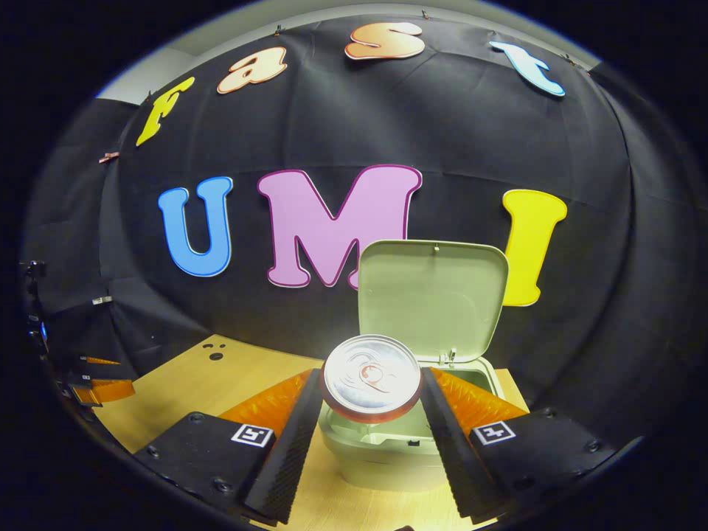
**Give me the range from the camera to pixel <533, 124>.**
~29.7 cm.

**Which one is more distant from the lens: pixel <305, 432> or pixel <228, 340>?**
Pixel <228, 340>.

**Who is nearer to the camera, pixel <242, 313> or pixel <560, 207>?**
Pixel <560, 207>.

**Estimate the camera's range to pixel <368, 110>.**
~38.4 cm.

